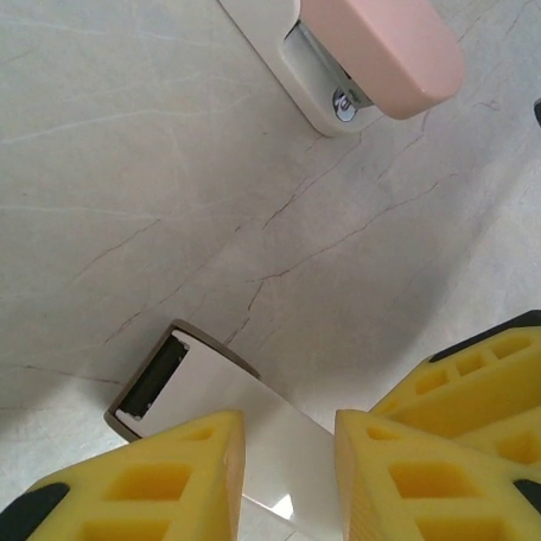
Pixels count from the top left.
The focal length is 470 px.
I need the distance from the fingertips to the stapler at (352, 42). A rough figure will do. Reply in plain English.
The gap between the jaw tips and the stapler at (352, 42) is about 9 cm.
